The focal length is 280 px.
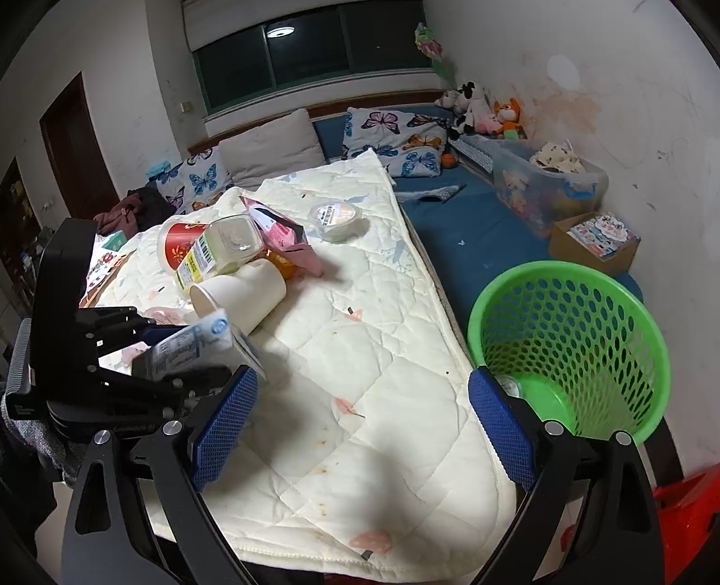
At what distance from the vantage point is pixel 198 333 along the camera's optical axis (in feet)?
0.629

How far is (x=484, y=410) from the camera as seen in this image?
3.69 inches

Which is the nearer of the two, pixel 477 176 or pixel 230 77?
pixel 477 176

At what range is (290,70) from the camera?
72.40 inches

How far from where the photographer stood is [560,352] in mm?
379

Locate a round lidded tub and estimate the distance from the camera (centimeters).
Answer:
(335,218), 37.7 centimeters

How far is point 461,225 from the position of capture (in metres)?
0.933

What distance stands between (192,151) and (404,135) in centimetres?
162.0

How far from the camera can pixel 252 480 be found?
0.162 m

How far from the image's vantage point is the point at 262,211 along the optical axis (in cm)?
29.9

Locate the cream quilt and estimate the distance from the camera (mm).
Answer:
(361, 325), 261 mm

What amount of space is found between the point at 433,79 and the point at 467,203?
65.23 inches

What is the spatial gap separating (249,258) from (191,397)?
0.505 ft

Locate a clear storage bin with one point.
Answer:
(544, 184)

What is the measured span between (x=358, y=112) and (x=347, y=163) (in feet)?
3.578

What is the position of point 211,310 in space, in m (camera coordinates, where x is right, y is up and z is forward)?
(-0.138, -0.017, 0.235)

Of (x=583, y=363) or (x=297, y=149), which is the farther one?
(x=297, y=149)

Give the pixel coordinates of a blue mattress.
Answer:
(466, 225)

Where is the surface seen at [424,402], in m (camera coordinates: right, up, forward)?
(0.047, -0.081, 0.194)

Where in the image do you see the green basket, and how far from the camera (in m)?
[603, 289], 0.284 m

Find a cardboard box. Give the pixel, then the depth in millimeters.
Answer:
[594,243], 618 millimeters

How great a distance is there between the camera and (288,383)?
224mm
